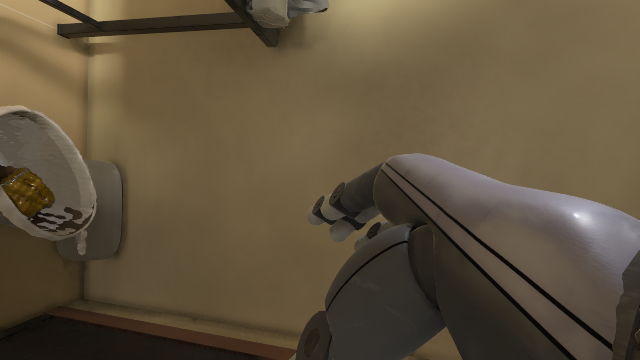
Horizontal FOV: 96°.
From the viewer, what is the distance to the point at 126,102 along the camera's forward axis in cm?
103.7

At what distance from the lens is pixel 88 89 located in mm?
1070

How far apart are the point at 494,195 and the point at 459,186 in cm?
1.2

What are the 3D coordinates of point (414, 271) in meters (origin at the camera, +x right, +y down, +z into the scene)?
(0.024, 0.023, 0.072)

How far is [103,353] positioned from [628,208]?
1.424 m

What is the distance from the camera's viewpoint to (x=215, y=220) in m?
0.975

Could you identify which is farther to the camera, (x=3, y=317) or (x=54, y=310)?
(x=54, y=310)

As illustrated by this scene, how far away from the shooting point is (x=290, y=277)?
924mm

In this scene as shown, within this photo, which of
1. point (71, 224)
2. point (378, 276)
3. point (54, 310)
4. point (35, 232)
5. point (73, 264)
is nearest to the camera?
point (378, 276)

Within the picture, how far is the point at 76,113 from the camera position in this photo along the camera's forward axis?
3.408ft

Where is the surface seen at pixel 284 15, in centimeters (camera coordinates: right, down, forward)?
(-8.5, -39.4, 69.7)

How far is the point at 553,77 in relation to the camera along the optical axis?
0.756 metres

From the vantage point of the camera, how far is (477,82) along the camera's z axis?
795mm

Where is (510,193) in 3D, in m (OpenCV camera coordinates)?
(0.042, 0.003, 0.063)

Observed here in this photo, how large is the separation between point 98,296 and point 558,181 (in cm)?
154.9

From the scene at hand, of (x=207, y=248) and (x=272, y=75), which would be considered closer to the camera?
(x=272, y=75)

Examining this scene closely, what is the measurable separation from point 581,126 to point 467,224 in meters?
0.948

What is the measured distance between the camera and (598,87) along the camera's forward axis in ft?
2.415

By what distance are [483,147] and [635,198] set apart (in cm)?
37.3

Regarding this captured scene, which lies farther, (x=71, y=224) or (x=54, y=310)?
(x=54, y=310)

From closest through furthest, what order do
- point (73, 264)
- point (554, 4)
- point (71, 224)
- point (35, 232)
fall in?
point (35, 232) → point (554, 4) → point (71, 224) → point (73, 264)

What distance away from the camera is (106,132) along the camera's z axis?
3.472 feet

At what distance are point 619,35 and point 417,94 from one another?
1.620ft
